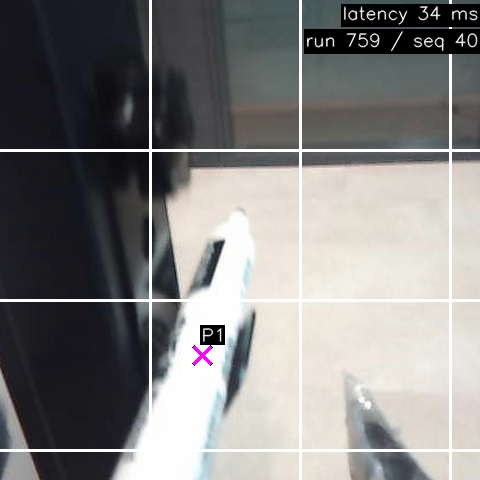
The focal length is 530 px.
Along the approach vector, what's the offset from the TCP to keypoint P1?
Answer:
Approx. 1.1 cm.
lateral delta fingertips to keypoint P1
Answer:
Right: 0.4 cm.
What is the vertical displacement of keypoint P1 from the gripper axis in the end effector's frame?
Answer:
Up: 0.2 cm.
